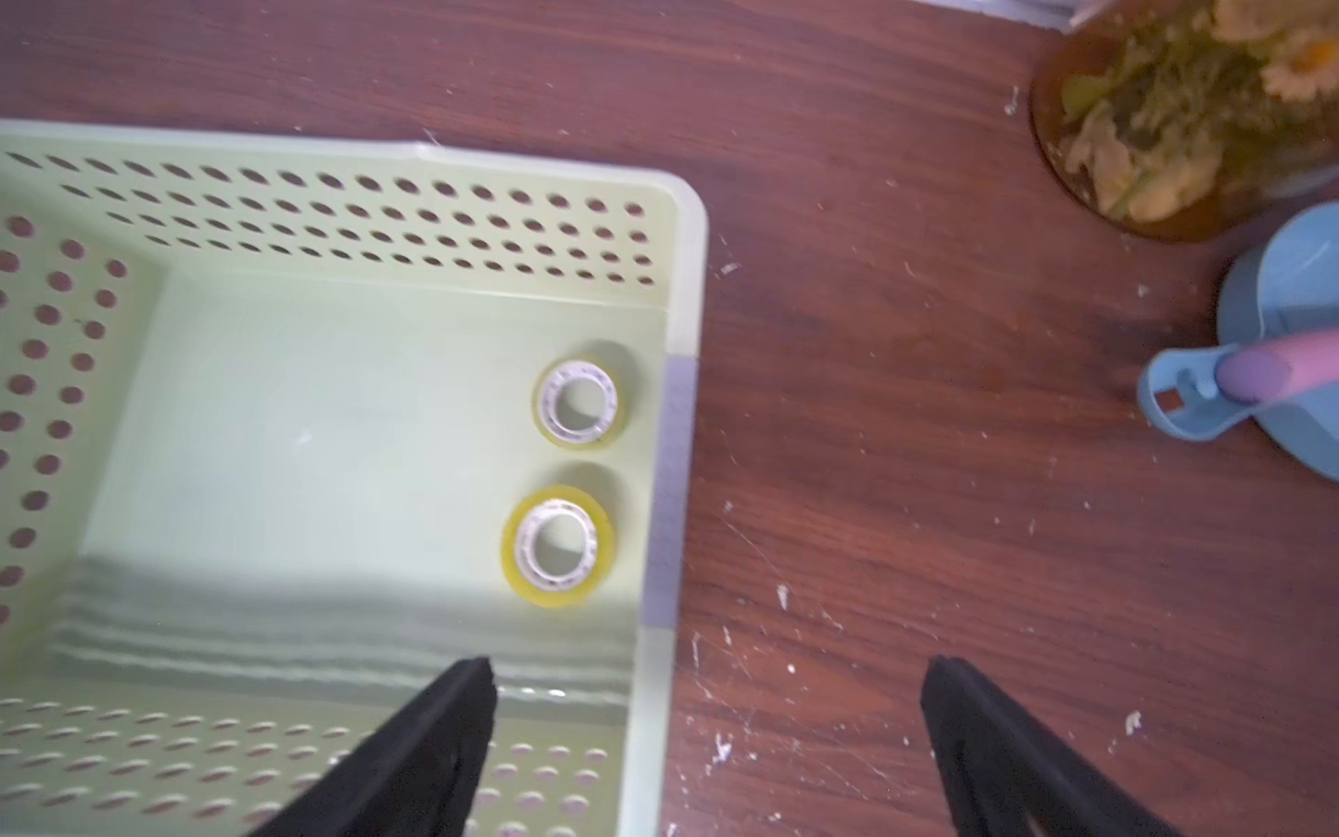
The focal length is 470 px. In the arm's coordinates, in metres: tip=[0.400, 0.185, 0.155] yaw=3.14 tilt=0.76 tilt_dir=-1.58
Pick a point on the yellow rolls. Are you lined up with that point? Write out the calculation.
Yellow rolls: pixel (516, 545)
Going straight down, the gripper lands at: (700, 624)
Error right in the image ≈ -0.083 m
Error up in the image ≈ 0.032 m
Image right, in the arm's axes = (cos(yaw), sin(yaw)) = (cos(3.14), sin(3.14)) = (-1.000, 0.002)
Image up, in the arm's axes = (-sin(yaw), cos(yaw)) = (-0.002, -1.000)
Move = error right · image right + error up · image up = -0.083 · (-1.000, 0.002) + 0.032 · (-0.002, -1.000) = (0.083, -0.032) m
Goal = tip + move = (0.400, 0.185) + (0.083, -0.032) = (0.483, 0.153) m
Length of the move = √(0.083² + (-0.032)²) = 0.089 m
Lined up (within 0.02 m)? 0.089 ≥ 0.02, so no
